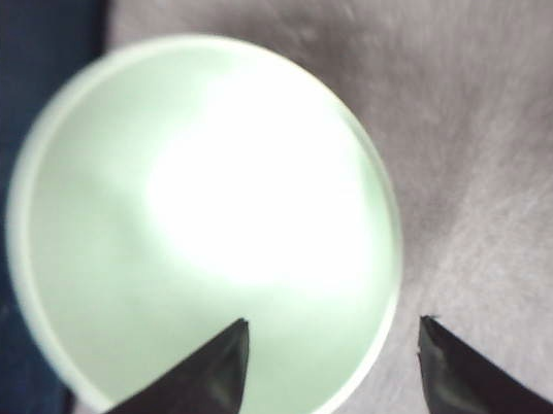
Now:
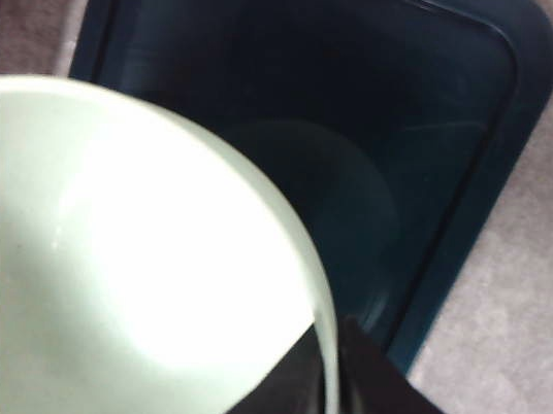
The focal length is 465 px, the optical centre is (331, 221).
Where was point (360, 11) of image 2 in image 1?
out of view
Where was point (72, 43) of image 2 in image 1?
out of view
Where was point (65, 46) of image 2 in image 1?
out of view
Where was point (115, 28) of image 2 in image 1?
out of view
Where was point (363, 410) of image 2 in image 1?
on the gripper
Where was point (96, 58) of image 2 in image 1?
out of view
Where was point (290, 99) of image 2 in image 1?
out of view
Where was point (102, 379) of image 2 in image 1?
out of view
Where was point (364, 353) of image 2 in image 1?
on the gripper
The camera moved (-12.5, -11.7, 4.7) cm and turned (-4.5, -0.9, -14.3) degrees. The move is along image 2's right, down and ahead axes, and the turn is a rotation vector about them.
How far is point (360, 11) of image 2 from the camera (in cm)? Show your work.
Match in image 1: out of view, so can't triangulate
Estimated depth ~ 15.1 cm
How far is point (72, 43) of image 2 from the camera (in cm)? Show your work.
Match in image 1: out of view, so can't triangulate
Estimated depth ~ 17.9 cm
